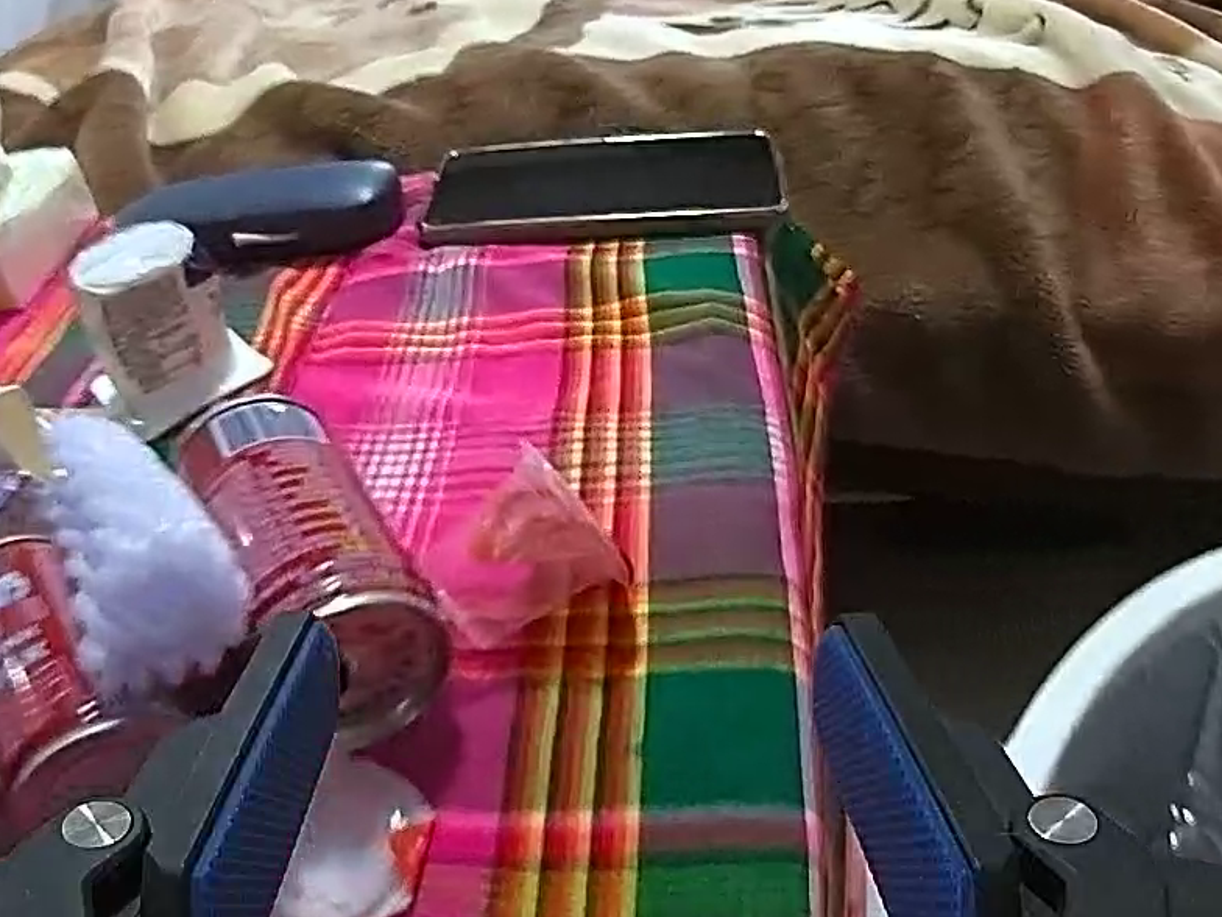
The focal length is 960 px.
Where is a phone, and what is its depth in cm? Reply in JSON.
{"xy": [602, 187], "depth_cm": 41.0}
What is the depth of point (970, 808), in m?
0.077
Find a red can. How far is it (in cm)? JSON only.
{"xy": [264, 468], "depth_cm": 22.0}
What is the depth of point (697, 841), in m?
0.183
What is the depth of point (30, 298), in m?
0.426
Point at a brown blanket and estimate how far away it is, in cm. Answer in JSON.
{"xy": [1174, 194], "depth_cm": 52.8}
